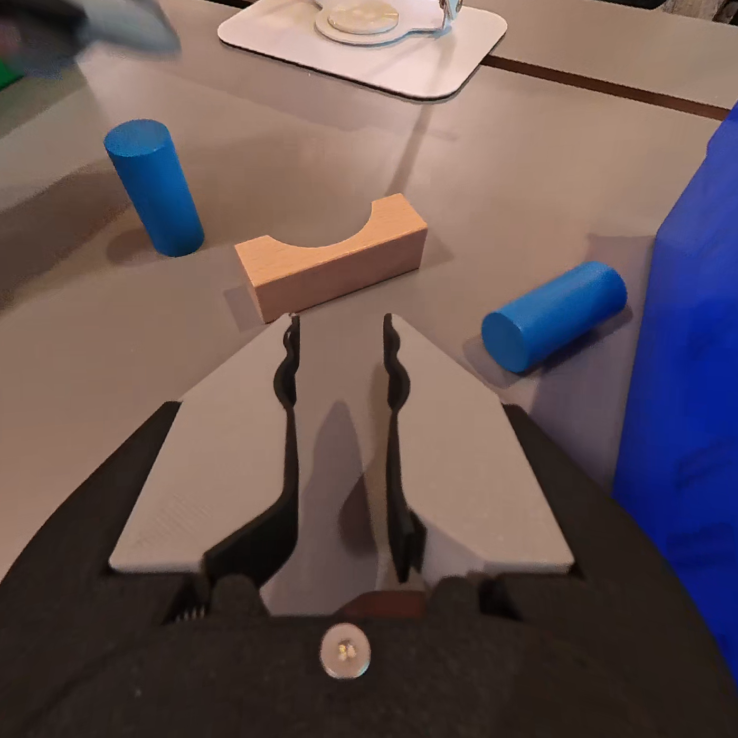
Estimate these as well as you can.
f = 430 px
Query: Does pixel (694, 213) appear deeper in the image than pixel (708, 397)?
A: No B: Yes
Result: B: Yes
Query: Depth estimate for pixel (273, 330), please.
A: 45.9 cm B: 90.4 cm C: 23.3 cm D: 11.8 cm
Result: D: 11.8 cm
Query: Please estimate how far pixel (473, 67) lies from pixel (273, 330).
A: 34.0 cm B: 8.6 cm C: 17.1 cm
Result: A: 34.0 cm
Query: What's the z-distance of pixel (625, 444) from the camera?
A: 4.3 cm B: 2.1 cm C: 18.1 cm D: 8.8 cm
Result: C: 18.1 cm
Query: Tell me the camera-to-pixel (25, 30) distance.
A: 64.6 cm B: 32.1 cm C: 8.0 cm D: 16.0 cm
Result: D: 16.0 cm
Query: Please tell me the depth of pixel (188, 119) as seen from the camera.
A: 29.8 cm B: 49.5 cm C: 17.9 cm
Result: A: 29.8 cm
